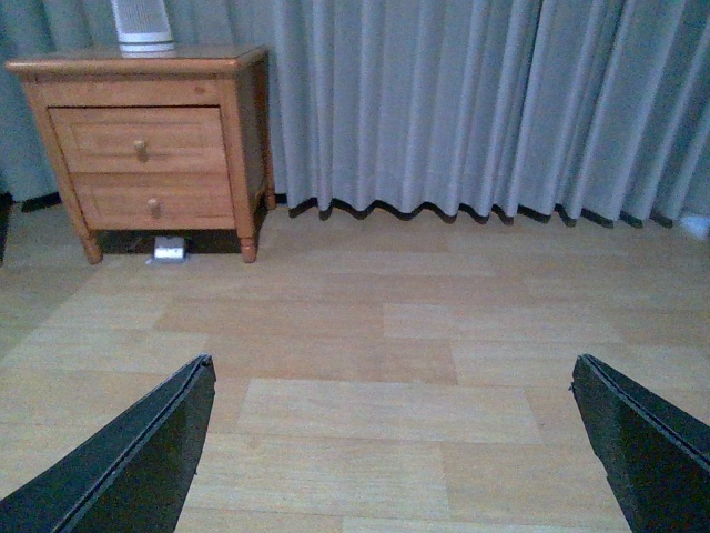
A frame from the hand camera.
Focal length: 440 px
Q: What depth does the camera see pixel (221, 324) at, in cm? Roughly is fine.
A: approx. 97 cm
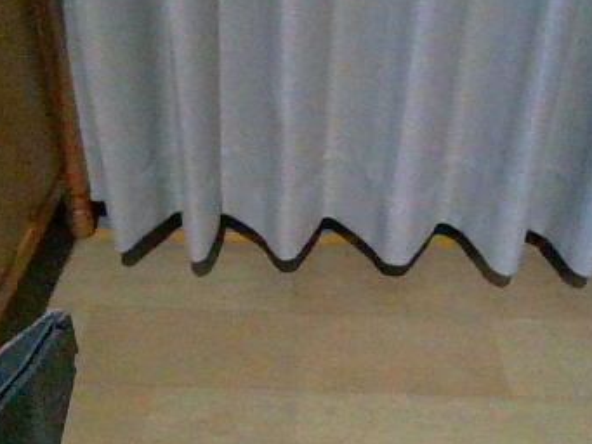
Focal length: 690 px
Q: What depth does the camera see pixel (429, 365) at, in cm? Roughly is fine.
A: approx. 82 cm
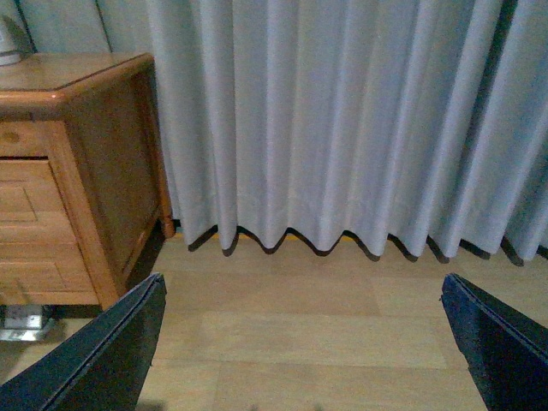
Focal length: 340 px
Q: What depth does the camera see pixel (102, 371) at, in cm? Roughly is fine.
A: approx. 7 cm
